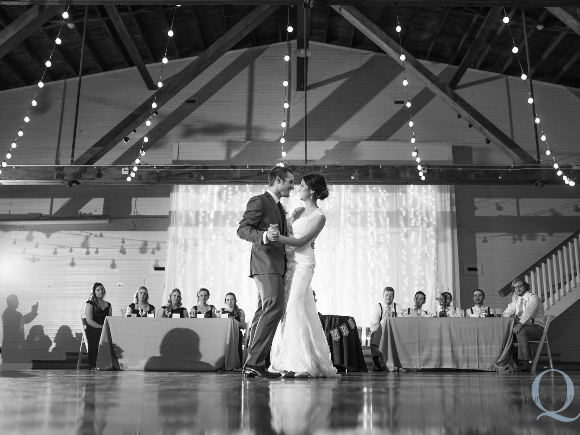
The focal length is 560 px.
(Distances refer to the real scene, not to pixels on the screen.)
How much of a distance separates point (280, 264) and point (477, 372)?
3052 millimetres

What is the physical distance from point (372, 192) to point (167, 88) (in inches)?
153

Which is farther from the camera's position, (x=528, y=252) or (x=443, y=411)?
(x=528, y=252)

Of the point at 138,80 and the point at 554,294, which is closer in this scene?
the point at 554,294

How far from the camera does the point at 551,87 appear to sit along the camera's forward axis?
10.7m

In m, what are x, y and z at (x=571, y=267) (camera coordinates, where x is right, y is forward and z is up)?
(4.49, 8.87, -0.80)

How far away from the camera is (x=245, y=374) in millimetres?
3332

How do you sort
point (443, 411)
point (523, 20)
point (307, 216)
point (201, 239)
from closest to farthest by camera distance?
point (443, 411) < point (307, 216) < point (523, 20) < point (201, 239)

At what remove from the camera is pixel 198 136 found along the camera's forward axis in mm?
10554

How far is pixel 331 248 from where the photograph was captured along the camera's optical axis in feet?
31.8

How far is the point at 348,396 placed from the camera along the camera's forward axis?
1.77 meters

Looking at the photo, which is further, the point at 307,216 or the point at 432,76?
the point at 432,76

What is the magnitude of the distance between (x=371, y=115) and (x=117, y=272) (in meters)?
5.46

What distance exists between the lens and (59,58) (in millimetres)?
10153

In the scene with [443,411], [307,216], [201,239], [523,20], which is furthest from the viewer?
[201,239]

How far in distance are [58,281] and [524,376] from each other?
853cm

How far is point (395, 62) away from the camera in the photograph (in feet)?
35.8

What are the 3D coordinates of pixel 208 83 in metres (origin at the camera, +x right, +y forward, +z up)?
(-1.55, 10.84, 2.57)

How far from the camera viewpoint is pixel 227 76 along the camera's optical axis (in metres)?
10.9

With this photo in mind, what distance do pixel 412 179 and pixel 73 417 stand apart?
305 inches

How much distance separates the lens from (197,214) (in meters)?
9.87

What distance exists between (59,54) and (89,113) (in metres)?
1.19

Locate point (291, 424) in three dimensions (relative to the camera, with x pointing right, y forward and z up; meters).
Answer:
(0.00, 1.12, -0.41)
